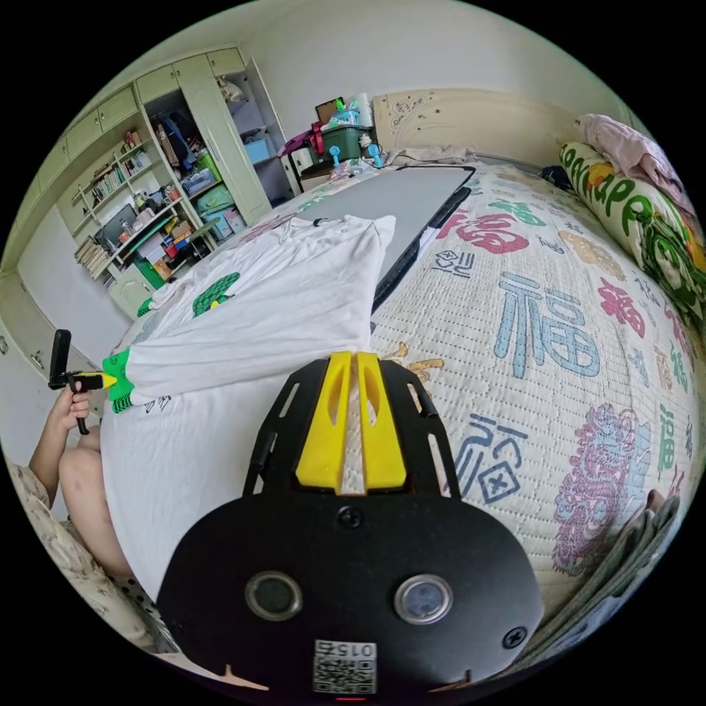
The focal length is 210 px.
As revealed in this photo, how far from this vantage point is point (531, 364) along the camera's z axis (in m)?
0.19

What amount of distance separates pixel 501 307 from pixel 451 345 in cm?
10.7

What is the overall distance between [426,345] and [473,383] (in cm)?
7.3

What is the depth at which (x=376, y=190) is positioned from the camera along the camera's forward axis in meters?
0.71

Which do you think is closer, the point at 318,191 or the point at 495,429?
the point at 495,429

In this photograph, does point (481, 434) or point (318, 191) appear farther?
point (318, 191)

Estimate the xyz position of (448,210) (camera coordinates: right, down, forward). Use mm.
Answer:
(265, -420, 454)

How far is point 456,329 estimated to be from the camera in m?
0.24

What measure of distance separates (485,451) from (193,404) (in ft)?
1.26

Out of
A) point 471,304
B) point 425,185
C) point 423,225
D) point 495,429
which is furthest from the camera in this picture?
point 425,185

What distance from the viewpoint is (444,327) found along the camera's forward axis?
25.0cm

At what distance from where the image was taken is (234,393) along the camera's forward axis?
0.25 metres

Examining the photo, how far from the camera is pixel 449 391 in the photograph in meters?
0.20

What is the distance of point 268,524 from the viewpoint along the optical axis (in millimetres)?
42

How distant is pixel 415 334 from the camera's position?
0.26m

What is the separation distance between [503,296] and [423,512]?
1.060 feet

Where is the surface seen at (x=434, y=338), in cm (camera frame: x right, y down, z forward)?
(10.1, -2.8, 24.5)

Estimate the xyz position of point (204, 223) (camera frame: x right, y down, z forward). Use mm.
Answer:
(-2242, -2067, 2208)

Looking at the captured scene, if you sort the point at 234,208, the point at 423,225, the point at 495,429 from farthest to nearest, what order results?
the point at 234,208
the point at 423,225
the point at 495,429

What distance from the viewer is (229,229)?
2575 millimetres

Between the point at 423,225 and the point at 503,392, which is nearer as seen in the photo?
the point at 503,392

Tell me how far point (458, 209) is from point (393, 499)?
68.7 centimetres

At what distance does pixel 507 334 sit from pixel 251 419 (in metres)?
0.33
